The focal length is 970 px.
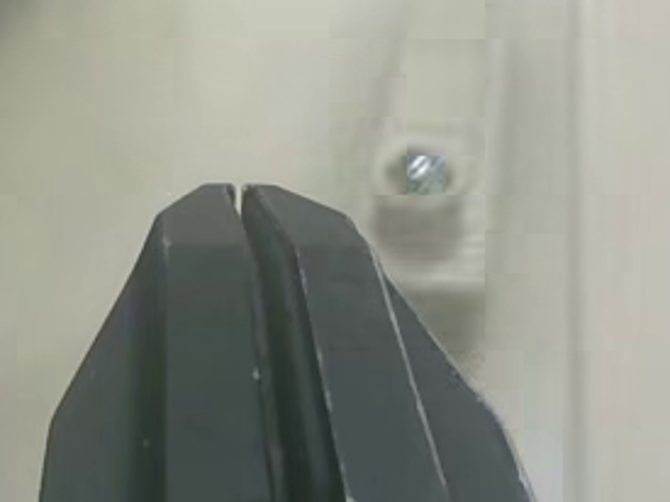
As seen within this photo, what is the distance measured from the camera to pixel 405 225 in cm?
18.1

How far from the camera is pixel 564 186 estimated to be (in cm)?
20.0

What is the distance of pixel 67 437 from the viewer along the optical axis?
0.065m

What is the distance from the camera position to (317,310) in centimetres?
7.2

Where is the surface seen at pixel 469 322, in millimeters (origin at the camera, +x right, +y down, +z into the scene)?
(22, 12, 173)

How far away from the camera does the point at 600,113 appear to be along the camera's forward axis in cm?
21.9

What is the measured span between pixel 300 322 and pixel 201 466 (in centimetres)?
1.5

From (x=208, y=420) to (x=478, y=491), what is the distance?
0.018 metres

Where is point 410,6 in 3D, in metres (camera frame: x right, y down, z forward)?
(0.019, -0.062, 0.244)

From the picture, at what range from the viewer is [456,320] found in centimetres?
17.0

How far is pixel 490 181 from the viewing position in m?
0.194

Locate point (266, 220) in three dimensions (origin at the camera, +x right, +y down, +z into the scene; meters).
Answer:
(-0.006, -0.003, 0.083)

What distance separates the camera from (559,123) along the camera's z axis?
0.215 m

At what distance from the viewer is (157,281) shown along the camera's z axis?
0.074 meters
